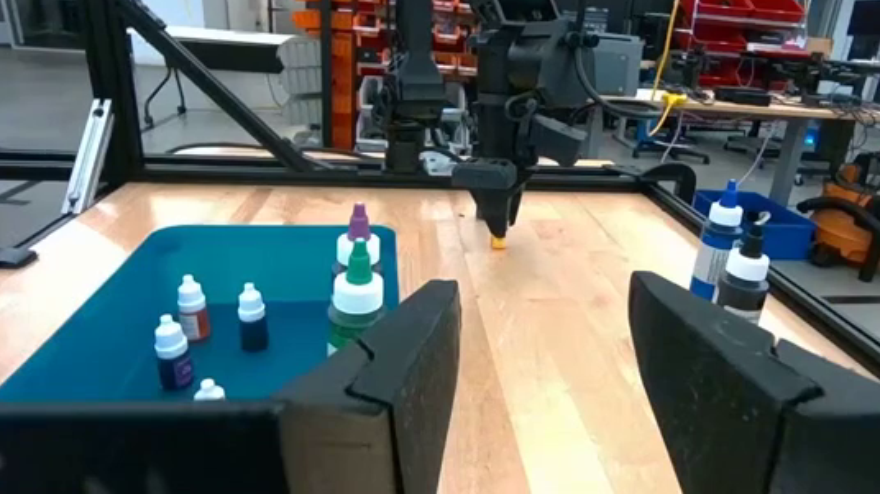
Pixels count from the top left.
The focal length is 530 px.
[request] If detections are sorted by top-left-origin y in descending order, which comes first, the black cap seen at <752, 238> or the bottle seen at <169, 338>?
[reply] the bottle
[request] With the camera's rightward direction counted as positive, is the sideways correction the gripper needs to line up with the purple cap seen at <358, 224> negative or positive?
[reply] negative
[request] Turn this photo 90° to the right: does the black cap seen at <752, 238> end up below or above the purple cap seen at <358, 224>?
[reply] below
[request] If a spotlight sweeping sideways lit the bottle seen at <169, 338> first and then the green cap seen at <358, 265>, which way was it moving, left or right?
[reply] right
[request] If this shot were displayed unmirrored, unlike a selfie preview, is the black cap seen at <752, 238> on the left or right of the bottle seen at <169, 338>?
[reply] right
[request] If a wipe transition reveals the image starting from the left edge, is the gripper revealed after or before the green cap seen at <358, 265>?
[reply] after
